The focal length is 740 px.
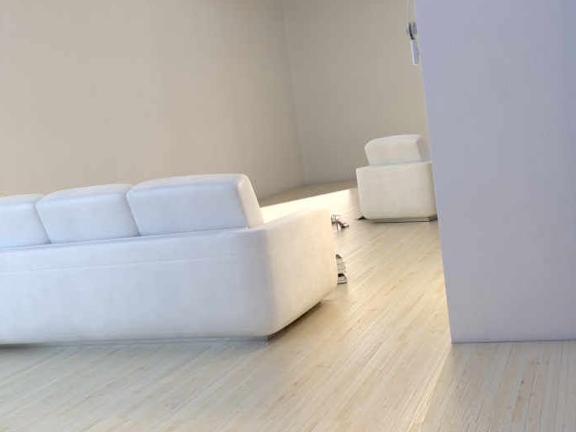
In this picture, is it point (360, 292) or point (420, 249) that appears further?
point (420, 249)

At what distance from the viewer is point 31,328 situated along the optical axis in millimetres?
4083

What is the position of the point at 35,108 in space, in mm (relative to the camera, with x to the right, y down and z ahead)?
(-2573, -1092, 7738)

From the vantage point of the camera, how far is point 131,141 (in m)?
9.24

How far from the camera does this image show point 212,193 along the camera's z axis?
143 inches

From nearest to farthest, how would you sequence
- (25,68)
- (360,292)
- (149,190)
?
(149,190)
(360,292)
(25,68)

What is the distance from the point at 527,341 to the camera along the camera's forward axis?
3.08m

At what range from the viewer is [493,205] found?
3055mm

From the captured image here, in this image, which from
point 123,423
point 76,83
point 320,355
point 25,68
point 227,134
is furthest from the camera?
point 227,134

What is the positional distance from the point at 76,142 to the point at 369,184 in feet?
10.8

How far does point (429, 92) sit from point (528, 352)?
3.75ft

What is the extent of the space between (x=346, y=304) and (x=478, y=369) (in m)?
1.43

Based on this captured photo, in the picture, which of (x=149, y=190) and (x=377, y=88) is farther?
(x=377, y=88)

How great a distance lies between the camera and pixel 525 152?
297cm

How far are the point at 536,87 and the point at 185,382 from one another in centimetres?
192

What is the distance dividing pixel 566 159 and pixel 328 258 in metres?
1.63

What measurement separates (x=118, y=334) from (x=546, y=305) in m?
2.15

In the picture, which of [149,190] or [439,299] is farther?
[439,299]

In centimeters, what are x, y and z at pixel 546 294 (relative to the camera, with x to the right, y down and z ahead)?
(108, 33, 303)

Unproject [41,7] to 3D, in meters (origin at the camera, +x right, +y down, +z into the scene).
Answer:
(-2.58, -2.18, 7.95)

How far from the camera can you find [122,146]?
9060mm

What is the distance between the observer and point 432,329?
3.47 metres

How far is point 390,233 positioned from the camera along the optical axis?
6.71m
